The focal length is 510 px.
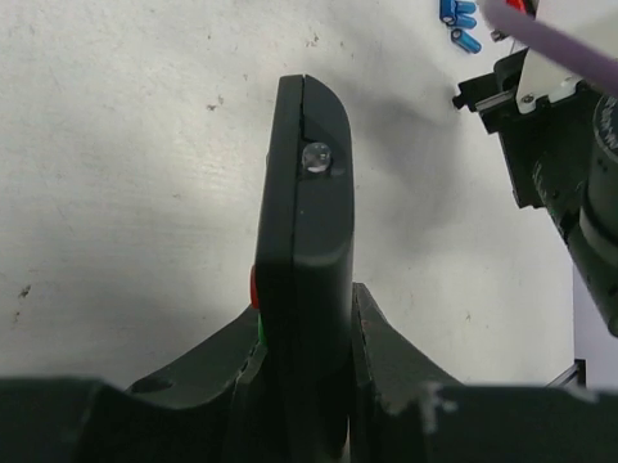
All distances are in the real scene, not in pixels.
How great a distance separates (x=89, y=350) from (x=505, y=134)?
8.53 inches

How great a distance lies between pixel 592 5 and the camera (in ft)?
0.63

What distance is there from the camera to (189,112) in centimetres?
19.8

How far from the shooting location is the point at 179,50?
0.20 meters

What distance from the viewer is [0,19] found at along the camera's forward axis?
0.483ft

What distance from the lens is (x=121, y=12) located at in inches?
6.94

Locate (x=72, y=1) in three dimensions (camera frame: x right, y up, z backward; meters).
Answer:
(-0.075, 0.073, -0.163)

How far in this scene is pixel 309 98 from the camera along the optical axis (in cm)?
9.6

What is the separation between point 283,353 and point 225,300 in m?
0.14

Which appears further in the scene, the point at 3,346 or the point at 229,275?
the point at 229,275

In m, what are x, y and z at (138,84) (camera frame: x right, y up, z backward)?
(-0.060, 0.052, -0.181)

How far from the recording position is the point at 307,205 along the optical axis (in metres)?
0.08

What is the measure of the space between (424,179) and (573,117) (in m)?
0.12

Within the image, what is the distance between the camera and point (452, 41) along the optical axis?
40.3 cm

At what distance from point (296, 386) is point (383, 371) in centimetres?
1.4

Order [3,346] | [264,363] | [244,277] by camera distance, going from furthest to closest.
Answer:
[244,277], [3,346], [264,363]

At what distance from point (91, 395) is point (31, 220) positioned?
0.446 ft

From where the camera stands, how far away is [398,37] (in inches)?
13.02

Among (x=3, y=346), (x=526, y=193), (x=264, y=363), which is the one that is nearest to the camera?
(x=264, y=363)

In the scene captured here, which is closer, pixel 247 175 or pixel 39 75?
pixel 39 75

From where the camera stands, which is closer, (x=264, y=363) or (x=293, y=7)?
(x=264, y=363)

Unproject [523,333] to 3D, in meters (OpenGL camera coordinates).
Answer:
(0.233, -0.111, -0.535)

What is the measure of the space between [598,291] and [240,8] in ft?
0.64
